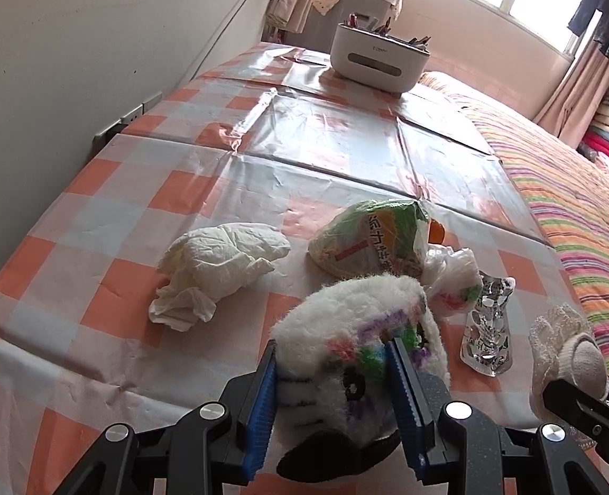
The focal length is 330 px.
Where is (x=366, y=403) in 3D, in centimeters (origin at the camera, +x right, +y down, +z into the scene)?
(2.1, 5.3, 10.0)

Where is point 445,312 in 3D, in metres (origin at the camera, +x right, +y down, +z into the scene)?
(0.096, 0.044, 0.205)

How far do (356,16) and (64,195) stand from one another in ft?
6.312

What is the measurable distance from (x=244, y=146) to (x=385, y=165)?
0.163 meters

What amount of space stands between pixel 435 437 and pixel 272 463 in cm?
10.0

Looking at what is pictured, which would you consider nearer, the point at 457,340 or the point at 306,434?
the point at 306,434

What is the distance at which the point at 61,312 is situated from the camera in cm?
15.7

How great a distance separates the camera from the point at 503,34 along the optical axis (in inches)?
70.98

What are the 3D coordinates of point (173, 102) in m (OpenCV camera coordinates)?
(-0.180, -0.198, 0.386)

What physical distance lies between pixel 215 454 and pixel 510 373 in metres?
0.222

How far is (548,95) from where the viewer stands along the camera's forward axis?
78.23 inches

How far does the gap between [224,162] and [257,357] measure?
19.9 cm

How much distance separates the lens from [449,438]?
6.4 centimetres

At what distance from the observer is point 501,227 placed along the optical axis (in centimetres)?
34.3

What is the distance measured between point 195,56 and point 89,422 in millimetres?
920

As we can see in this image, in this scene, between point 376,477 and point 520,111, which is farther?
point 520,111

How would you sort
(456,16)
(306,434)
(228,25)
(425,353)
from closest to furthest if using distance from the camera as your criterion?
(306,434) → (425,353) → (228,25) → (456,16)

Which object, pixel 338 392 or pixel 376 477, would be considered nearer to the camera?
pixel 338 392

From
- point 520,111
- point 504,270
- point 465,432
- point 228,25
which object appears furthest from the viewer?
point 520,111

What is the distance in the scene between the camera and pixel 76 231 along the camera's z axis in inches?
8.02

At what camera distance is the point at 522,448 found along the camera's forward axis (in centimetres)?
5.6

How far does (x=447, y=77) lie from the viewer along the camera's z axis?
3.796ft

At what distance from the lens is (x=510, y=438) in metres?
0.062
